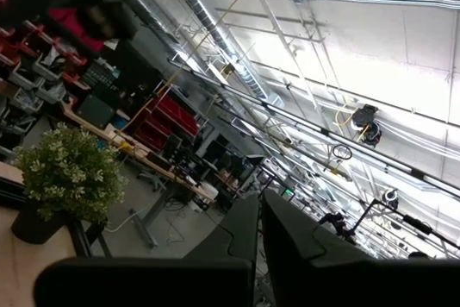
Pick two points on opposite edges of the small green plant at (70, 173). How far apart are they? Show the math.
Real span ≈ 15.3 cm
Opposite edges: (70, 128), (70, 212)
Apparent span = 212 - 128 = 84 px
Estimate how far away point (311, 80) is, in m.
4.15
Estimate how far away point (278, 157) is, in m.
5.19
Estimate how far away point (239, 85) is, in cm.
514.4
